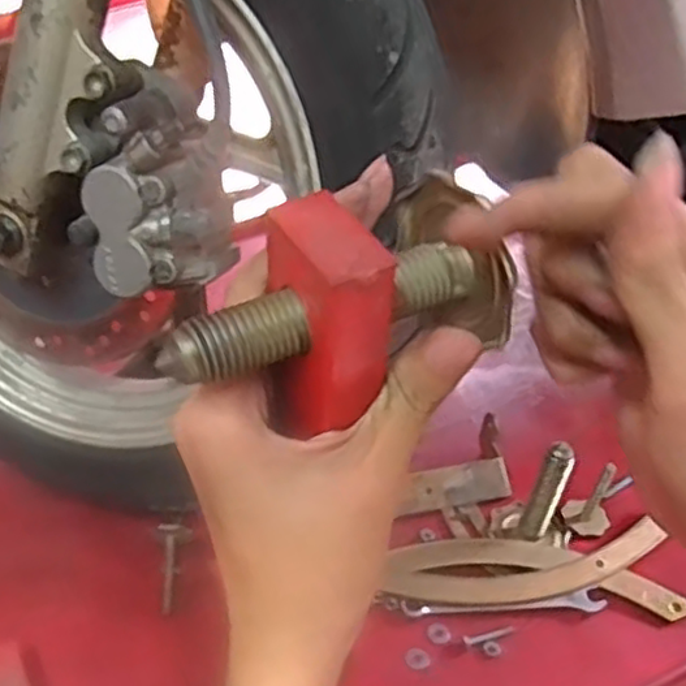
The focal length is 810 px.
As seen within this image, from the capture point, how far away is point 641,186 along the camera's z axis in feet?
0.685

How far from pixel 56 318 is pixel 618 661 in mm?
426

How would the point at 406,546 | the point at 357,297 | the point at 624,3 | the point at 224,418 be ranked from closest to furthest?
the point at 357,297 < the point at 224,418 < the point at 624,3 < the point at 406,546

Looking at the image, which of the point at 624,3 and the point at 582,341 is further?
the point at 624,3

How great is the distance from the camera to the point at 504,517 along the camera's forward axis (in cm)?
61.2

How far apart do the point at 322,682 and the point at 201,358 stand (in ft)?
0.356

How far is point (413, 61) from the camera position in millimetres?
425

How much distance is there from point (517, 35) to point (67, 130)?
0.280 m

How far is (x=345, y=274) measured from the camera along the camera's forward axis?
8.10 inches

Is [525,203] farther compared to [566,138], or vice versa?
[566,138]

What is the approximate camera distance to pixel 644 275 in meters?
0.216

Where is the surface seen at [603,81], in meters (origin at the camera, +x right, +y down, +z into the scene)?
(0.123, -0.124, 0.422)

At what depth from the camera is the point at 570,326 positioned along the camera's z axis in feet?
0.836

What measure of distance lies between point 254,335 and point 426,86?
25.6 cm

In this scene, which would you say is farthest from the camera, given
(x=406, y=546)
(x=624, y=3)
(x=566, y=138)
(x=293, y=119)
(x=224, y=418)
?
(x=406, y=546)

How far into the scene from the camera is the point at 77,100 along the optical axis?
15.85 inches

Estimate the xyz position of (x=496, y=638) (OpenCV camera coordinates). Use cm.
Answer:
(10.2, 19.8, 53.6)

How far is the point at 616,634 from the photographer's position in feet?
1.793

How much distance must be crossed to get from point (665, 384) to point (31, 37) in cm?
32.4

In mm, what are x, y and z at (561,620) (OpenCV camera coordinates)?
(149, 190, 554)

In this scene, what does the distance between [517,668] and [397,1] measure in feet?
1.324

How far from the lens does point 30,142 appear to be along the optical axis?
0.407 metres

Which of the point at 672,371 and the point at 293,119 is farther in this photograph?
the point at 293,119
